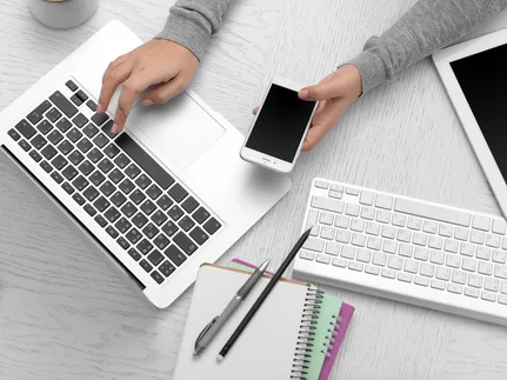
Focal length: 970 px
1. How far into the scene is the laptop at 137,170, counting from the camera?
around 1.172 m
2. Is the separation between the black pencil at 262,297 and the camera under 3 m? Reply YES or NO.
YES
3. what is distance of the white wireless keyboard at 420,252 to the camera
around 1.157 m
